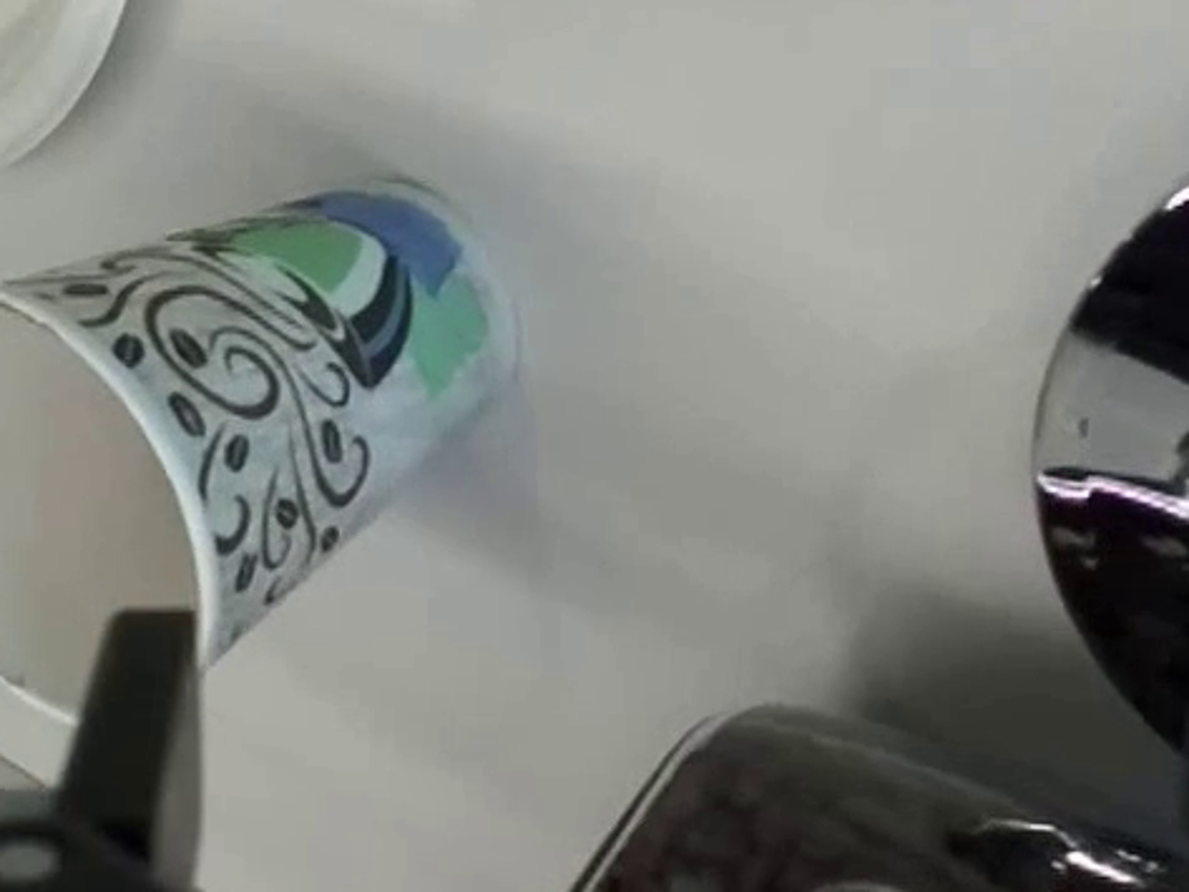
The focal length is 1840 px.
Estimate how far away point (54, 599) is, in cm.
35.7
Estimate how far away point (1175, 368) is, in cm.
29.3
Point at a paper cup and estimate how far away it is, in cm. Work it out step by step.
Location: (164, 410)
Edges: (136, 246), (268, 610)
Size in pixels = √((268 - 136)² + (610 - 246)²) = 387 px
Physical size ≈ 6.9 cm
Depth = focal length × physical size / size in pixels = 1840 × 6.9 / 387 = 32.8 cm
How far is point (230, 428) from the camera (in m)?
0.31
